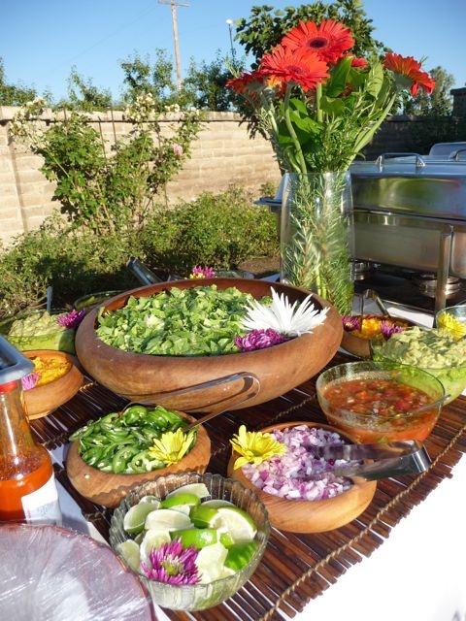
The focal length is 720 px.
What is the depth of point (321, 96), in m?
1.08
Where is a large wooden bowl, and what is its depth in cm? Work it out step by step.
Location: (208, 368)
Edge pixels: (82, 364), (340, 343)
Size in pixels = sqrt((340 - 82)^2 + (364 - 343)^2) = 259 px
True size: about 31.0 cm
Depth = focal length * true size / size in pixels = 720 * 31.0 / 259 = 86.2 cm
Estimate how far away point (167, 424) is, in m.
0.85
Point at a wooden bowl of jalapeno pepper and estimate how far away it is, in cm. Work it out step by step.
Location: (133, 451)
Edge pixels: (67, 470), (206, 431)
Size in pixels = sqrt((206 - 67)^2 + (470 - 431)^2) = 144 px
True size: about 16.0 cm
Depth = focal length * true size / size in pixels = 720 * 16.0 / 144 = 80.0 cm
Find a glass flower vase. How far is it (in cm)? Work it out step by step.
Location: (318, 236)
Edge pixels: (313, 173), (340, 312)
Size in pixels = sqrt((340 - 313)^2 + (312 - 173)^2) = 142 px
True size: about 22.5 cm
Depth = focal length * true size / size in pixels = 720 * 22.5 / 142 = 114.1 cm
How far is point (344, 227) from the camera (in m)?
1.14
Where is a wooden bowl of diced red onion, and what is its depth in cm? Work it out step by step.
Location: (296, 483)
Edge pixels: (232, 452), (358, 514)
Size in pixels = sqrt((358 - 232)^2 + (514 - 452)^2) = 140 px
True size: about 14.8 cm
Depth = focal length * true size / size in pixels = 720 * 14.8 / 140 = 76.1 cm
